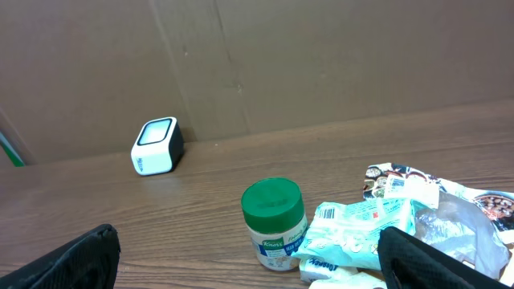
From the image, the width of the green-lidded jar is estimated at 62 millimetres.
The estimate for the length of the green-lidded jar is 102 millimetres.
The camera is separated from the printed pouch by 257 millimetres.
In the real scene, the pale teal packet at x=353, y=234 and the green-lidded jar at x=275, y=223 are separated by 73 millimetres, point to point.
